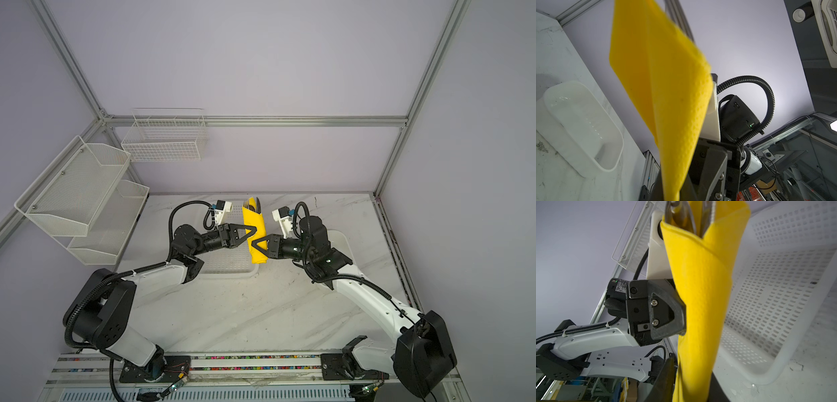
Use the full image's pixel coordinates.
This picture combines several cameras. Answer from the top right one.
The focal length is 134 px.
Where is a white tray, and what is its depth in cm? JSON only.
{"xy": [575, 129], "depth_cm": 38.5}
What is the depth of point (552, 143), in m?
0.299
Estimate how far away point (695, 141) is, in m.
0.070
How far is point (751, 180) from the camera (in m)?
0.411
